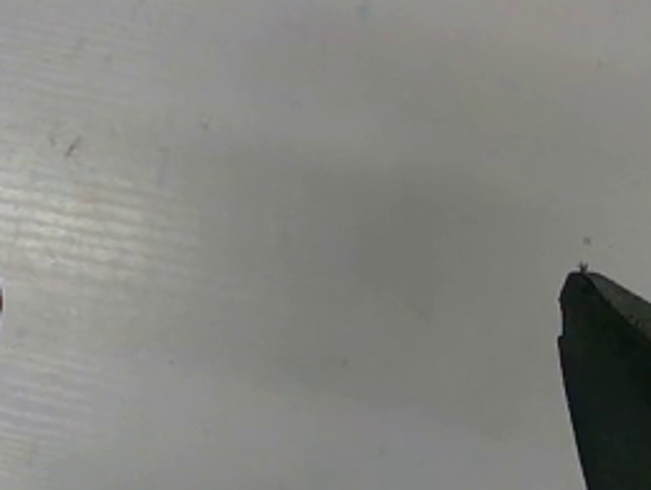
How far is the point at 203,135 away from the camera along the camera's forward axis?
0.377 m

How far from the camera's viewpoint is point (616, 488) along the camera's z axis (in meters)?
0.125

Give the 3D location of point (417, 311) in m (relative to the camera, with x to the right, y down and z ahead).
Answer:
(0.035, 0.025, 0.385)

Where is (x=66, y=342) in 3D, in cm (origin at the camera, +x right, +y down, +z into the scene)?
(-9.3, 3.5, 35.8)

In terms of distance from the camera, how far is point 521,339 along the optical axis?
1.287 ft

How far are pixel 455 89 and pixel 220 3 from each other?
0.101m

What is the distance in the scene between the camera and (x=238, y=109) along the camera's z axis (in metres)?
0.381

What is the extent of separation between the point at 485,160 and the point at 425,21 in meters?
0.062

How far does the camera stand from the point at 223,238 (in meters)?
0.374

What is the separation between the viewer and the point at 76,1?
373 mm

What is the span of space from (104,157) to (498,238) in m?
0.157

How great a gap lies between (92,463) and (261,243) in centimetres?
9.9

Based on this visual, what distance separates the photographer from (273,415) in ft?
1.213

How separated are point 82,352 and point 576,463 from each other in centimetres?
19.3

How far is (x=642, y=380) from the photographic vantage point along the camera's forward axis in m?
0.114

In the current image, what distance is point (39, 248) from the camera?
36.0 centimetres

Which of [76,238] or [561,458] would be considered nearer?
[76,238]

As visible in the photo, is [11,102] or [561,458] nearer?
[11,102]

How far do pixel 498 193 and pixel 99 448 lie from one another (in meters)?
0.181

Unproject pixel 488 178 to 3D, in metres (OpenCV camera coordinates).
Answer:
(0.065, -0.027, 0.398)
